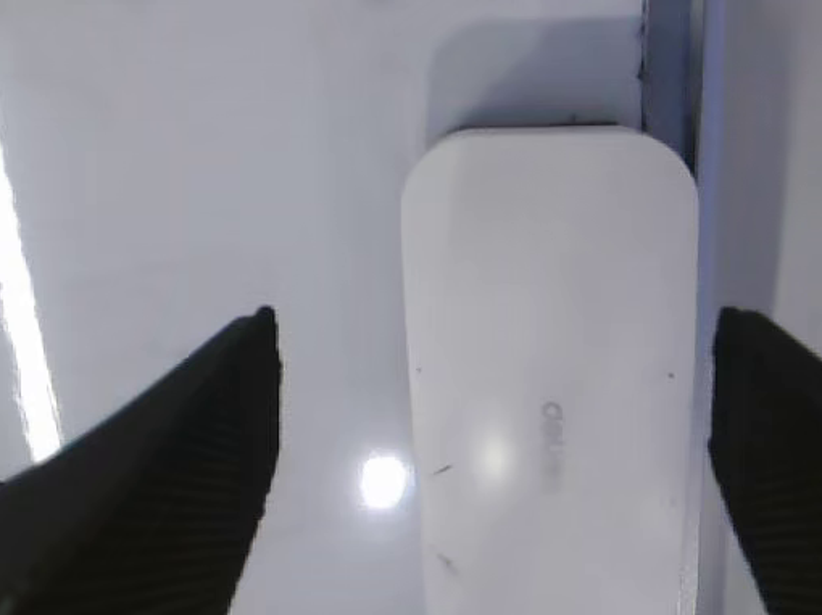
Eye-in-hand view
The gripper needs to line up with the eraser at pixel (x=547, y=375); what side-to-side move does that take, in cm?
1.2 cm to the right, more or less.

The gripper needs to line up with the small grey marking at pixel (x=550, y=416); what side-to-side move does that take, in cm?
1.3 cm to the right, more or less.

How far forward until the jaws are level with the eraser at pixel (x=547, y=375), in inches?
Something like 1.5 in.

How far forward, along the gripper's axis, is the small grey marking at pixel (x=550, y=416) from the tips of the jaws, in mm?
Roughly 37 mm.

